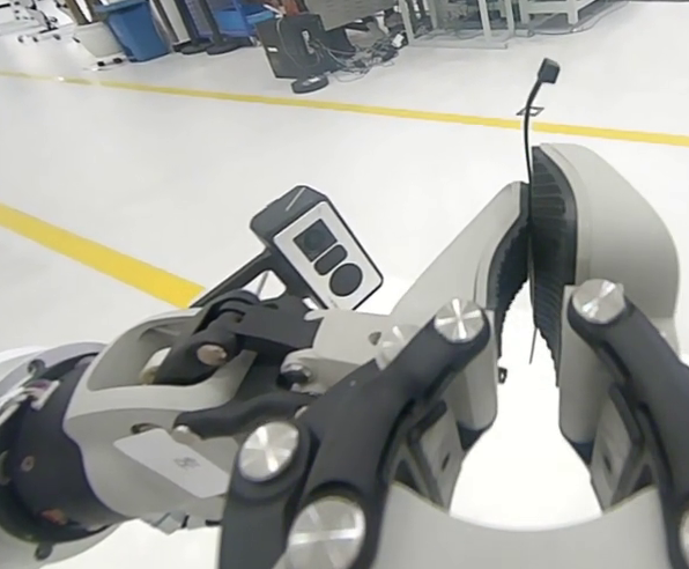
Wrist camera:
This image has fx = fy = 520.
> Would you say the point at 602,112 or the point at 643,185 is farther from the camera?
the point at 602,112
> Work out how far the point at 623,53 is from the camera's viewpoint. (Unit: feet)
approximately 8.8 feet
> Tell me how far into the scene the point at 687,219 sits, measured from the camera. (Unit: feet)
approximately 4.9 feet
> Which is nearest the camera out of the point at 192,2 and the point at 22,204?
the point at 22,204
> How far is the point at 445,456 located from the point at 643,185? (Unit: feet)
approximately 6.5 feet
> Tell me if the point at 445,456 is beyond 0.57 feet from the camera. (Y/N)
N
